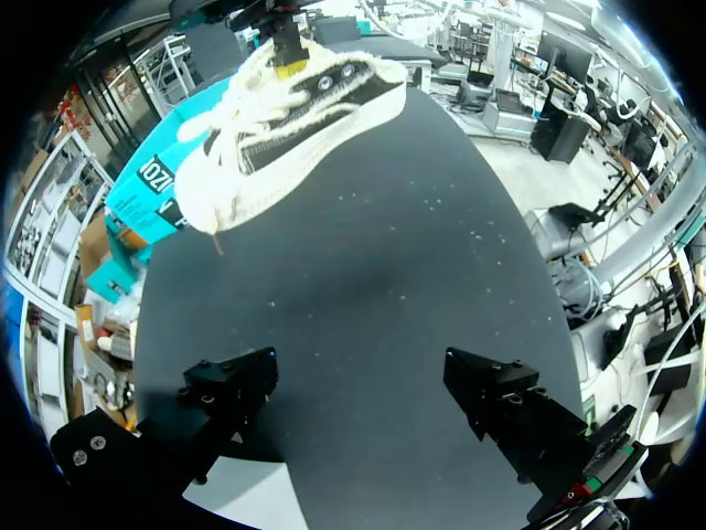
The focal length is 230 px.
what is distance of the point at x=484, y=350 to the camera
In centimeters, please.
The point at x=484, y=350 sits about 21.9 cm away.

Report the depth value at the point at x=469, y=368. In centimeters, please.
Roughly 7.8 cm.

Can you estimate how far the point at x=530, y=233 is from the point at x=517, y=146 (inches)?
approx 76.8 in

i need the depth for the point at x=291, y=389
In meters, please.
0.223 m or so.

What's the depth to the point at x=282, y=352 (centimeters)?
24.1 cm from the camera.

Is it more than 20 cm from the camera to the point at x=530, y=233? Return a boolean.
true

